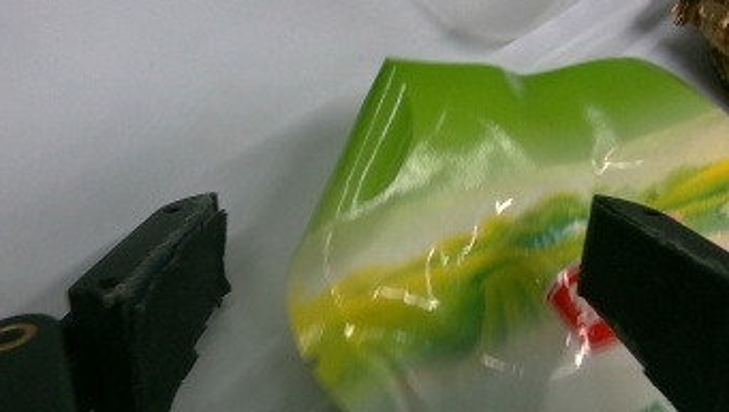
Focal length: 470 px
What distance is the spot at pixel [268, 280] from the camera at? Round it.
about 0.11 m
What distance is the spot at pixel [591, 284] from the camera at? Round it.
about 0.09 m
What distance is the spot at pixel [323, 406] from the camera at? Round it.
about 0.09 m
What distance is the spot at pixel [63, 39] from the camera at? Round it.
about 0.12 m
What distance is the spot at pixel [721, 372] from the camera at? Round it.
about 0.07 m
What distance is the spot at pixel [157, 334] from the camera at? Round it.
about 0.07 m
